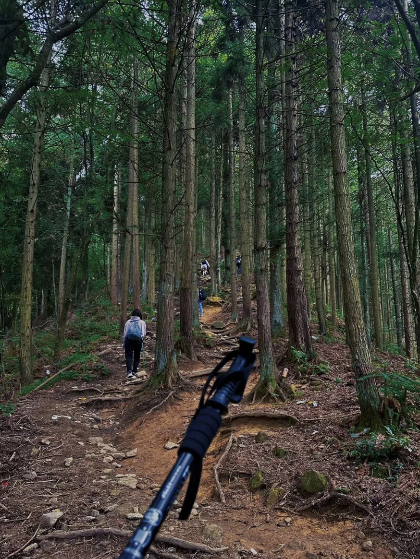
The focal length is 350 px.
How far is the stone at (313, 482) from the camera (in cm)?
400.8
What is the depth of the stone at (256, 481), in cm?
439.1
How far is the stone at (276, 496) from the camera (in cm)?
408.2
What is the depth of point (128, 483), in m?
4.660
